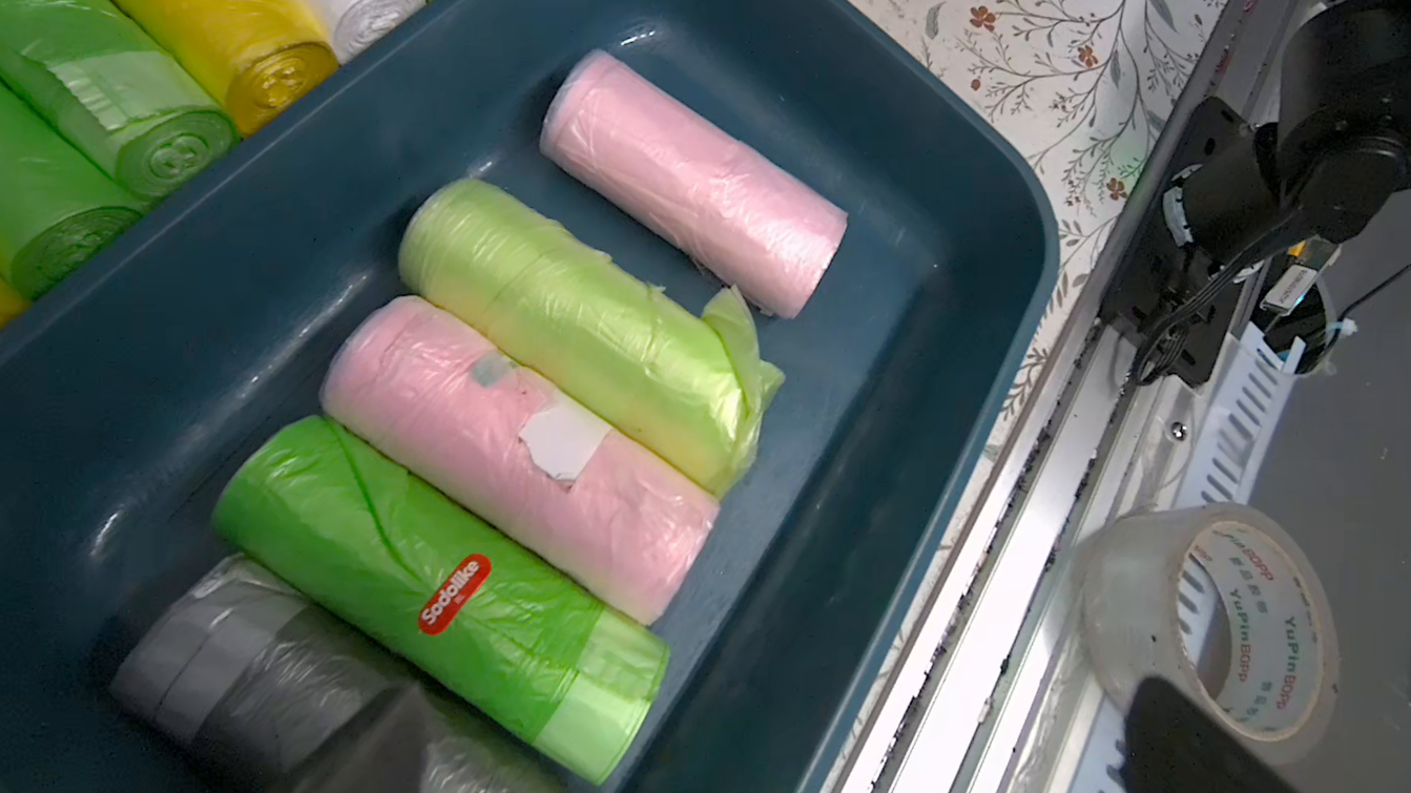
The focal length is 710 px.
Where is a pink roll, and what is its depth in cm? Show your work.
Location: (732, 210)
Endpoints: (559, 92), (823, 273)
Span in pixels = sqrt((823 - 559)^2 + (273 - 92)^2) = 320 px
Real span ≈ 13.0 cm
Distance = focal length * real span / span in pixels = 710 * 13.0 / 320 = 28.8 cm
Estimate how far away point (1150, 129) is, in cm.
45.9
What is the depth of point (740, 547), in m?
0.292
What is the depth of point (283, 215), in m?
0.238
